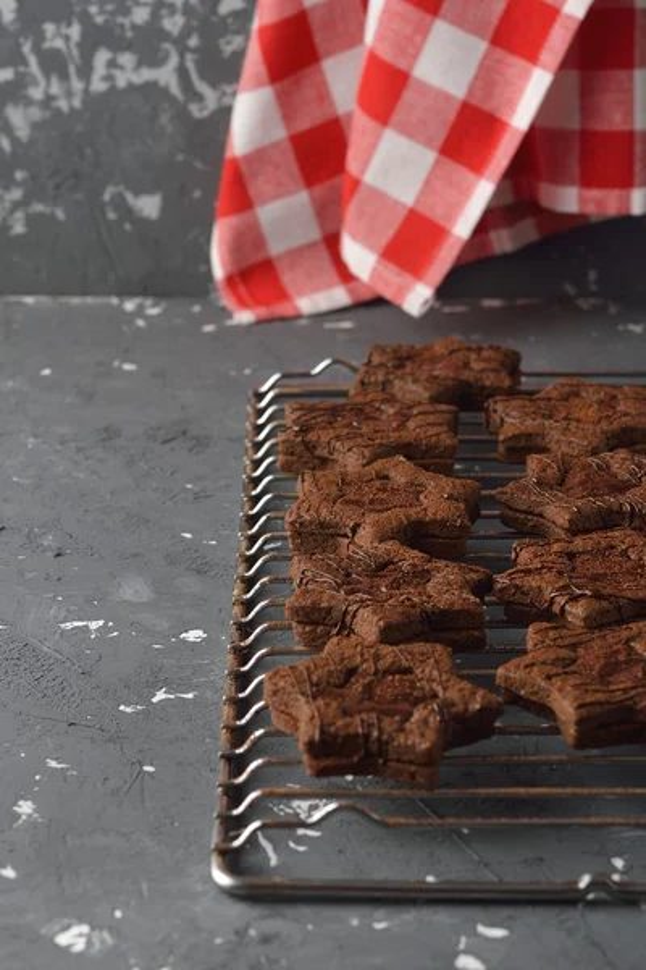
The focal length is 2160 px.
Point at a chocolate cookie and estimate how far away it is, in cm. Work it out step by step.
Position in the image: (378, 708)
Edges: (267, 702), (498, 715)
Span in pixels = √((498 - 267)² + (715 - 702)²) = 231 px
Real span ≈ 7.3 cm
Depth = focal length · real span / span in pixels = 2160 · 7.3 / 231 = 68.3 cm
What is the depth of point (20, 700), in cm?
73.5
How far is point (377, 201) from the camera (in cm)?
98.4
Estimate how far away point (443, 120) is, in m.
0.959
